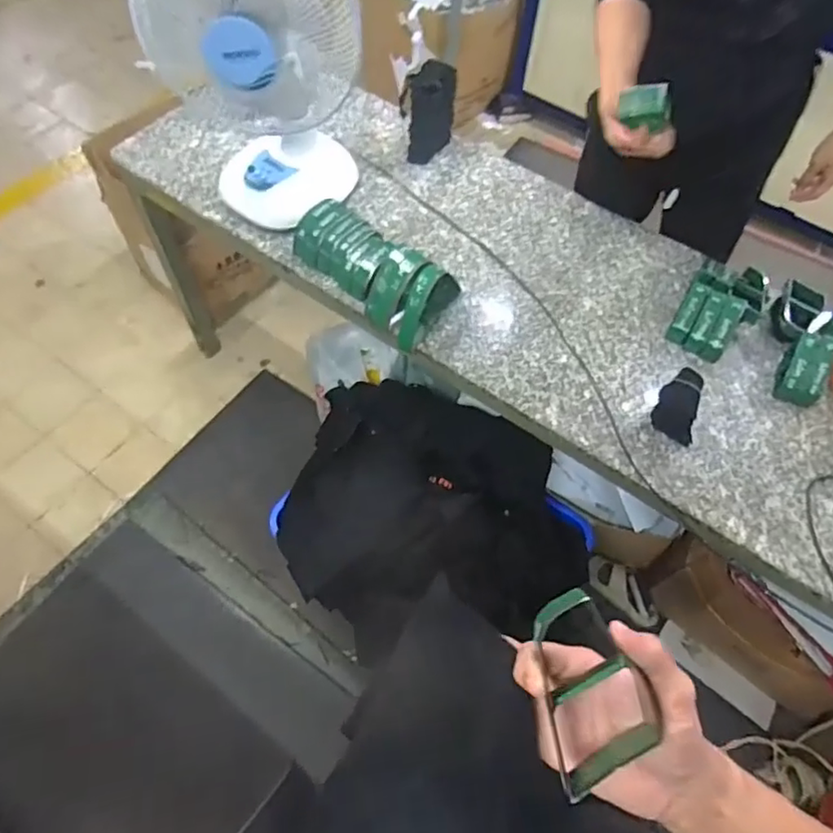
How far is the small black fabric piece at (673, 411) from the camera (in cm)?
103.5
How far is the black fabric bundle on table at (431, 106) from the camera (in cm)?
129.8
